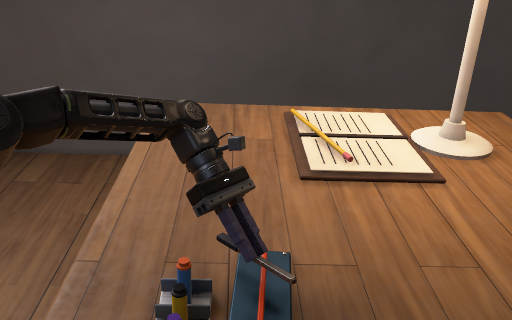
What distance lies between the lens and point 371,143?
1436mm

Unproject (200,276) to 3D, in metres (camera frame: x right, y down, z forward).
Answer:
(-0.099, 0.208, 0.878)

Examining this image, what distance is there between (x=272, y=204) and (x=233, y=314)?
38.7cm

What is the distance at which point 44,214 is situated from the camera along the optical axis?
8.108ft

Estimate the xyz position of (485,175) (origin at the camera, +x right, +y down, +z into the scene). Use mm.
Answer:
(618, 42, 1322)

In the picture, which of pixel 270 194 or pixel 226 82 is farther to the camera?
pixel 226 82

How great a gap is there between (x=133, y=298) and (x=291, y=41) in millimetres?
2332

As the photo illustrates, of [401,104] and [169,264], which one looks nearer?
[169,264]

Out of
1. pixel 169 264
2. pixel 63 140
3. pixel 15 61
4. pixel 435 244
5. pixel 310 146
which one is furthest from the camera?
pixel 63 140

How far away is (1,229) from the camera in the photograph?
7.652 ft

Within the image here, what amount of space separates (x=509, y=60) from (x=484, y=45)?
195 millimetres

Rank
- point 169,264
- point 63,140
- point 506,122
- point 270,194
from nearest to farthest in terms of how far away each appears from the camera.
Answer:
point 169,264, point 270,194, point 506,122, point 63,140

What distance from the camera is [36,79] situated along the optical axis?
2963 millimetres

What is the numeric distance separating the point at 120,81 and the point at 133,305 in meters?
2.378

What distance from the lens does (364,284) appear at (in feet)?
2.875

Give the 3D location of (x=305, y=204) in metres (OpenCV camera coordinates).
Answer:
(0.114, 0.103, 1.135)

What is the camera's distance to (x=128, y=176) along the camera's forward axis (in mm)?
1229

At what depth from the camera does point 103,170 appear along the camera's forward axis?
116.44 inches

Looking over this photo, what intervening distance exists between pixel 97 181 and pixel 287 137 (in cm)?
166.1

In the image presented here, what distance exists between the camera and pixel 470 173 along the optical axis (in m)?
1.330

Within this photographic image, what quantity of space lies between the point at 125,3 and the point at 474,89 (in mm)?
2174

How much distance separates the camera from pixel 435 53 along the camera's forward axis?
2969mm

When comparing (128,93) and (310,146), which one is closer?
(310,146)
